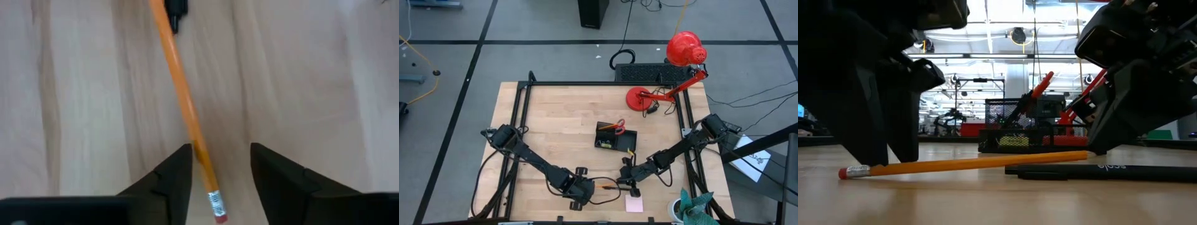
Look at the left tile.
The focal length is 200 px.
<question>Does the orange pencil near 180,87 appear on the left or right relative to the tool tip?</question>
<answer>My answer: left.</answer>
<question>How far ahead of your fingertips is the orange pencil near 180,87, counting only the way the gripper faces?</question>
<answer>Estimated 19mm.</answer>
